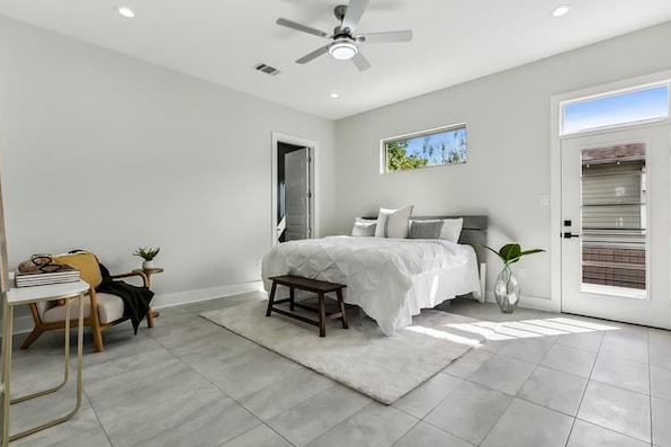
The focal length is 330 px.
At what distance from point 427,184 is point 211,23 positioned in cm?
338

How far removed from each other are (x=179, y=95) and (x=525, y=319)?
4.88 metres

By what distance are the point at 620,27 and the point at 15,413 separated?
5.61 m

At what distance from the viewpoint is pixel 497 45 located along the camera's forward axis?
3.50 metres

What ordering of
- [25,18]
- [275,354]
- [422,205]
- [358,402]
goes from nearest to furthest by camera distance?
[358,402] < [275,354] < [25,18] < [422,205]

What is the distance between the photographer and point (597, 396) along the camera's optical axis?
1.93 m

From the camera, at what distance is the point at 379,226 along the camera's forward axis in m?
4.73

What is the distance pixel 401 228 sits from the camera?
4.46 meters

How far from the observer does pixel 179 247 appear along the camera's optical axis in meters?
4.25

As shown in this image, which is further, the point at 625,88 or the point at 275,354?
the point at 625,88

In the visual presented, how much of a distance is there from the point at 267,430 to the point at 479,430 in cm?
108

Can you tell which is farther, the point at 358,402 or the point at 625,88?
the point at 625,88

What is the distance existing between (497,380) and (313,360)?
1285 millimetres

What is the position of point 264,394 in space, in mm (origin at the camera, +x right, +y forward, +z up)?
(-439, 2047, -1058)

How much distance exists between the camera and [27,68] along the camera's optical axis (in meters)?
3.26

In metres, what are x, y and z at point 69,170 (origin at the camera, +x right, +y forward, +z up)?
(-2.74, 3.47, 0.55)

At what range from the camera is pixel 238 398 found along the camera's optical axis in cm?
201

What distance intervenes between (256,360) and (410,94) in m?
4.20

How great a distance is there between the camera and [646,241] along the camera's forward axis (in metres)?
3.14

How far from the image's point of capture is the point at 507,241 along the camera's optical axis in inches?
160

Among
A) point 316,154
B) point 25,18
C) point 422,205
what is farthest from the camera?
point 316,154

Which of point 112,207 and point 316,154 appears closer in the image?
point 112,207

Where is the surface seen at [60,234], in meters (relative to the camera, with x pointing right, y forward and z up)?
(-2.79, 3.42, -0.11)
